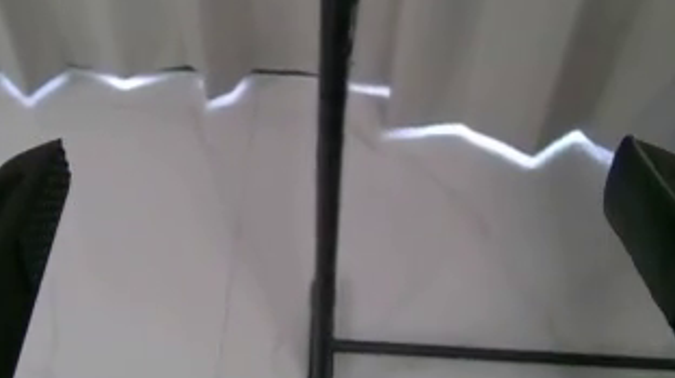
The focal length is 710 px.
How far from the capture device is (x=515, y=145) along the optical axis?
4.721 feet

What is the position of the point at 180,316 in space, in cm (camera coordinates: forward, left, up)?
(112.0, 25.8, -20.8)

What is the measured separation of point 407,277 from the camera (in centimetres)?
120.4

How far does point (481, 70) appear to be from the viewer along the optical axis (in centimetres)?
137.6

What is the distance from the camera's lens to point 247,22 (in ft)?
4.361

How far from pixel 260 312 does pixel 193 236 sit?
7.76 inches

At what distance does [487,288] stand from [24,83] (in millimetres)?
986

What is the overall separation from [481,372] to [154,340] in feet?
1.679

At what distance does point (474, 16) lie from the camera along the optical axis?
1.281 m

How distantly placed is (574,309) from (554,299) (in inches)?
1.35

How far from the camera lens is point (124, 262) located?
3.877 ft

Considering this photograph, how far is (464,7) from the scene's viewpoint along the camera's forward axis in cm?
125.7

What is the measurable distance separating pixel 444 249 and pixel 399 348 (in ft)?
0.723

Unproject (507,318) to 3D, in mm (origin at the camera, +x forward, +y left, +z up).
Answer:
(1163, -272, -211)

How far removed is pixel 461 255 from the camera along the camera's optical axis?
124.4 centimetres

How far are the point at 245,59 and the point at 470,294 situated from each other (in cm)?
63.0

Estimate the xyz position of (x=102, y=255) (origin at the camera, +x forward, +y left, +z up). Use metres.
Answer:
(1.189, 0.412, -0.117)

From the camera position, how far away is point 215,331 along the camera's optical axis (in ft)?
3.631
